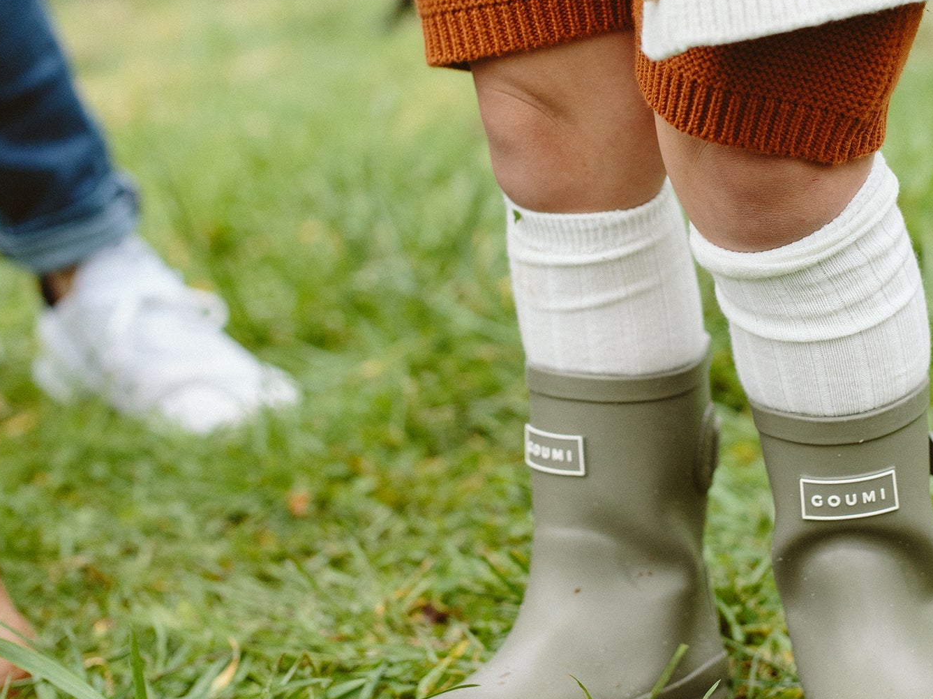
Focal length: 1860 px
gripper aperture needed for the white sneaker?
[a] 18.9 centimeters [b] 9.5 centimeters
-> [b] 9.5 centimeters
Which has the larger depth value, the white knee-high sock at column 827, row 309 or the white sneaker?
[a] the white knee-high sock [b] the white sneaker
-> [b] the white sneaker
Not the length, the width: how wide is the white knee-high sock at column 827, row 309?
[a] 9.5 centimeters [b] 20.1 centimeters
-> [a] 9.5 centimeters
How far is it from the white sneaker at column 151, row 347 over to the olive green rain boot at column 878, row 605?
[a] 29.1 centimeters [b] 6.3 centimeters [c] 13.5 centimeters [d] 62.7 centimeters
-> [d] 62.7 centimeters
